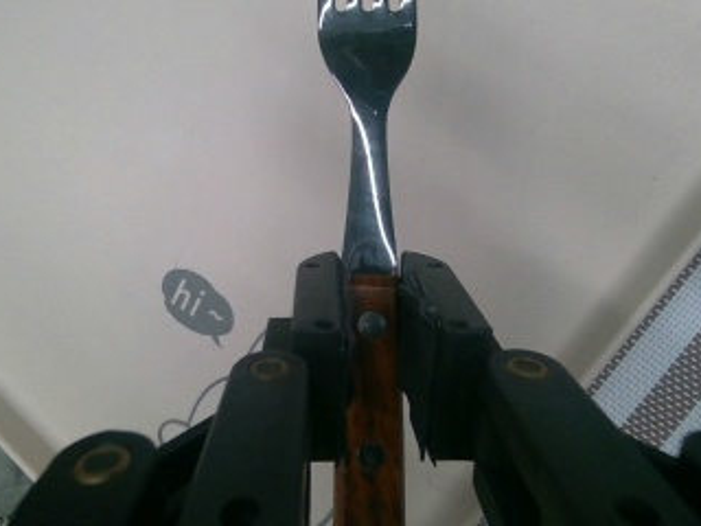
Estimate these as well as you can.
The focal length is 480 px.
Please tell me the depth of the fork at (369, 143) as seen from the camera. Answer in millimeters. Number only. 96
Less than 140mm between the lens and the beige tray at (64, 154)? No
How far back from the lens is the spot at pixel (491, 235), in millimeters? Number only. 154
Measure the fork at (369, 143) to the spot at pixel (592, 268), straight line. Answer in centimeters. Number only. 9.0
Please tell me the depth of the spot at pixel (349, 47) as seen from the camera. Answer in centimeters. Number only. 9.5
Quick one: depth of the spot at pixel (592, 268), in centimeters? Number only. 14.8
